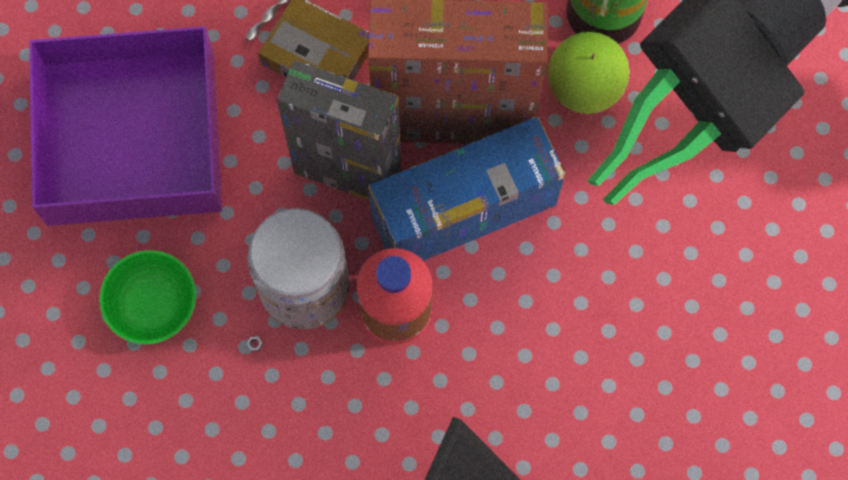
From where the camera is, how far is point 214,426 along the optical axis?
1449mm

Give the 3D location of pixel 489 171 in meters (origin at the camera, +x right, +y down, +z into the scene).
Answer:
(0.059, -0.062, 1.413)

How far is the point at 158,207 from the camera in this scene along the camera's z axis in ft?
4.847

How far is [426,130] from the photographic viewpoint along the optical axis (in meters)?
1.492

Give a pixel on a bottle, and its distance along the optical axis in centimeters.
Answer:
(395, 295), 136.2 centimeters

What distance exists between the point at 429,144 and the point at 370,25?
0.219 meters

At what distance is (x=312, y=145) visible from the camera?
1410mm

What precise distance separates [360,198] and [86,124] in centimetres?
27.7

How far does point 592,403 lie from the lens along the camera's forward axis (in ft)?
4.776

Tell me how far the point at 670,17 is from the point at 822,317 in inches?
17.08

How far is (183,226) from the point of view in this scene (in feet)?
4.928

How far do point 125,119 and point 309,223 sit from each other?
266 millimetres

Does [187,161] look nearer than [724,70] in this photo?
No

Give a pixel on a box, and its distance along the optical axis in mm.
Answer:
[315, 41], 1525 mm

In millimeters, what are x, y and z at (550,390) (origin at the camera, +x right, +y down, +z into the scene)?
(117, 140, 1459)

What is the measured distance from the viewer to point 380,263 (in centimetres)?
135.1

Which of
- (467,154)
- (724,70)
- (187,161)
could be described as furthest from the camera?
(187,161)

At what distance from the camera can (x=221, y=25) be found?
1.560 metres
